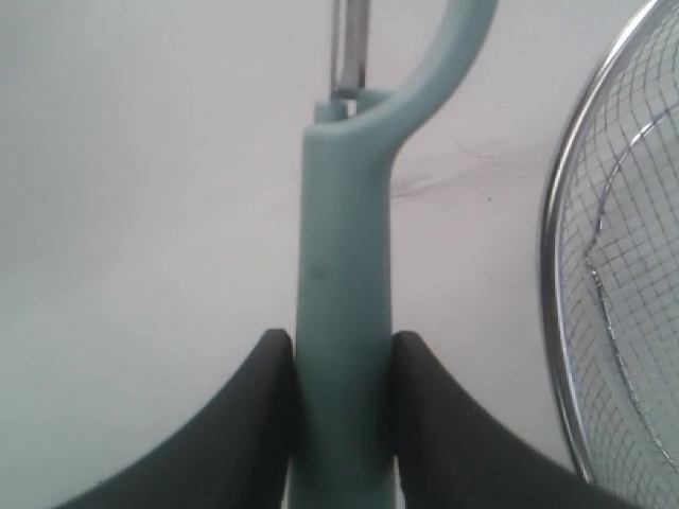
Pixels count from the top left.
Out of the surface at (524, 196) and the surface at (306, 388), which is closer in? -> the surface at (306, 388)
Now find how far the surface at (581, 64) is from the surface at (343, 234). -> about 0.155 m
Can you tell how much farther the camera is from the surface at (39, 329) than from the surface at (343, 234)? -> about 0.118 m
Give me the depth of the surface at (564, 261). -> about 0.219 m
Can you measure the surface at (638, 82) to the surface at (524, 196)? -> about 0.061 m
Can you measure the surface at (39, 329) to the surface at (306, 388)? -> about 0.164 m
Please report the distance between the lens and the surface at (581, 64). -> about 0.205 m
